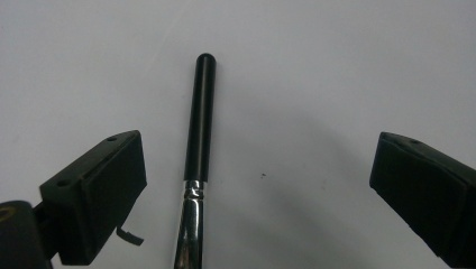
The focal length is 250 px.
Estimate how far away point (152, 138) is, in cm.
13.2
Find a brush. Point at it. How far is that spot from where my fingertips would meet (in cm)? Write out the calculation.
Where the fingertips would meet: at (257, 148), depth ≈ 11.2 cm
Brush: at (198, 139), depth ≈ 12.2 cm
Forward = object depth − fingertip depth = 12.2 − 11.2 = 1.0 cm
Right of the fingertips ≈ -2.9 cm
Down from the fingertips ≈ -0.4 cm
Total distance = √(forward² + right² + down²) = √(1.0² + (-2.9)² + (-0.4)²) = 3.1 cm
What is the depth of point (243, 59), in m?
0.153
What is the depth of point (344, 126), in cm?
14.4
